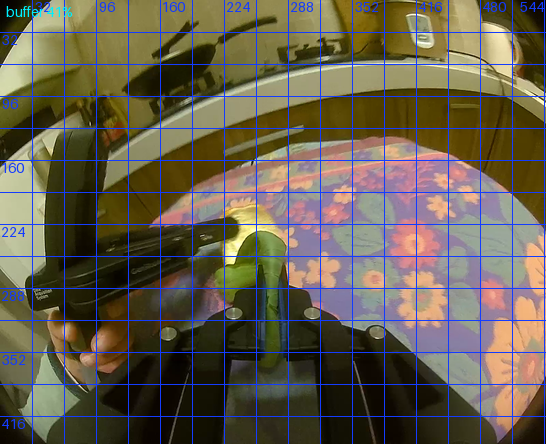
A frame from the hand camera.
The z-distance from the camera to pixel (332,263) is 16.2 centimetres.
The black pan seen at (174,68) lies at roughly 40.5 centimetres from the camera.
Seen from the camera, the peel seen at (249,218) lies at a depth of 19.1 centimetres.
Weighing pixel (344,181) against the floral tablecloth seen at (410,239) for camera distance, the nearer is the floral tablecloth seen at (410,239).
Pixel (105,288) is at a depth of 8.0 centimetres.
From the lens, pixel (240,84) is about 32.5 centimetres away.
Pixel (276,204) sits 23.7 centimetres from the camera.
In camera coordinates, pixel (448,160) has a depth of 19.1 centimetres.
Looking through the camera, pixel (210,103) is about 28.6 centimetres away.
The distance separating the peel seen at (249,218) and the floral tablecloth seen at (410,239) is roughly 14.4 centimetres.
